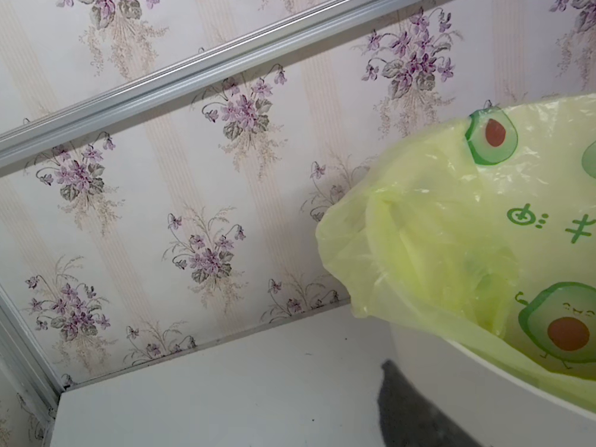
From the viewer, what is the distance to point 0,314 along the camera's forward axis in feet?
1.59

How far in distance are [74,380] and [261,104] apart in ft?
1.61

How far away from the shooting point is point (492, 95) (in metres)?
0.60

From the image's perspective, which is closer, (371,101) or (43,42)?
(43,42)

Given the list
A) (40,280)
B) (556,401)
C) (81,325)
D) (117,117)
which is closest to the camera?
(556,401)

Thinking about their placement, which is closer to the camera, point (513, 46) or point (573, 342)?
point (573, 342)

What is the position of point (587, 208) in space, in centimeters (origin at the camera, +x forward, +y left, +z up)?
(38.1, -20.9, 1.5)

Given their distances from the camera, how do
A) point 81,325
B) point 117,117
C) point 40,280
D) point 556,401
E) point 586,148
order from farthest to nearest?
point 81,325, point 40,280, point 117,117, point 586,148, point 556,401

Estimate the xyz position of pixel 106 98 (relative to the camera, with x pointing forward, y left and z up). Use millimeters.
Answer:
(409, 216, 133)

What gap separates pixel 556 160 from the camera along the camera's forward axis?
1.226ft

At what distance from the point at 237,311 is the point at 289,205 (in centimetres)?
18.1

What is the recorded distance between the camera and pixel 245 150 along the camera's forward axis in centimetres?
51.2

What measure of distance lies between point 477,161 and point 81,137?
40.3cm

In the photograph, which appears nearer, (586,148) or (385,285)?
(385,285)

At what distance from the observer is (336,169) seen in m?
0.58

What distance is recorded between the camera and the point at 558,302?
41.6cm

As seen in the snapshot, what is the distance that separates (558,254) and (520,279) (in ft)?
0.11

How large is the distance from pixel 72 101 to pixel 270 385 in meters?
0.42

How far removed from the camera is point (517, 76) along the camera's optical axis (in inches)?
23.70

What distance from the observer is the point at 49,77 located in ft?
1.29

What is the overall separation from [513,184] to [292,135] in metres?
0.25

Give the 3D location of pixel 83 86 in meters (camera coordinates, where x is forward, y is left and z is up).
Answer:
(0.411, 0.247, 0.149)

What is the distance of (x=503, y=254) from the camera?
39.2 cm
